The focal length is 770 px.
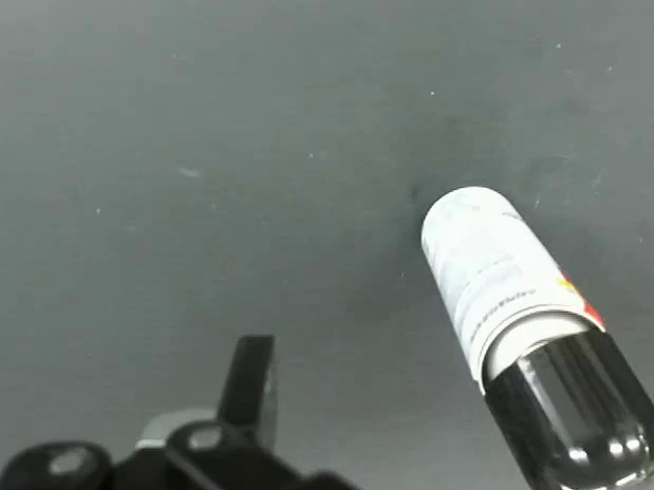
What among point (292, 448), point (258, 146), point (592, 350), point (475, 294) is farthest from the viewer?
point (292, 448)

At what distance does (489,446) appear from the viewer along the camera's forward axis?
479mm

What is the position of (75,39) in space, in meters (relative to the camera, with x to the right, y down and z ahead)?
(-0.120, -0.098, 0.378)

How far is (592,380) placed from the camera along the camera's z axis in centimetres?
26.2

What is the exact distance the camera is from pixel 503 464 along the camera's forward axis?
485 millimetres

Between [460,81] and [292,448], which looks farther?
[292,448]

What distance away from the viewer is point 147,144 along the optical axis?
398 millimetres

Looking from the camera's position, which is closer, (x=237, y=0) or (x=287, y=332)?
(x=237, y=0)

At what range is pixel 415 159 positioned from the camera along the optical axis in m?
0.406

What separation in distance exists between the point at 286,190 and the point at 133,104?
0.287ft

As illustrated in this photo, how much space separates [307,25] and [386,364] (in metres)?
0.196

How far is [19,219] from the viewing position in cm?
41.0

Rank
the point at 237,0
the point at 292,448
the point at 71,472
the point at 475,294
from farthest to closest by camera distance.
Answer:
1. the point at 292,448
2. the point at 237,0
3. the point at 475,294
4. the point at 71,472

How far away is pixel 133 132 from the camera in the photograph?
396 millimetres

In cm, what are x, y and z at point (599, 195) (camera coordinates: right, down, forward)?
(14.7, -2.6, 41.8)

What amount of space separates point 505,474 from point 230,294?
214mm

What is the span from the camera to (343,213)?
416mm

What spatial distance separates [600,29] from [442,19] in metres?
0.079

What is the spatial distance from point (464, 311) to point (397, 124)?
4.79 inches

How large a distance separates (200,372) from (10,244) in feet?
0.410

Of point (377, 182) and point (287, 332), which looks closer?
point (377, 182)

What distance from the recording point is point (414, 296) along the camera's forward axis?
43.7cm

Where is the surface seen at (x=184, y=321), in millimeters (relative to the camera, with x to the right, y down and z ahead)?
(-80, 43, 437)
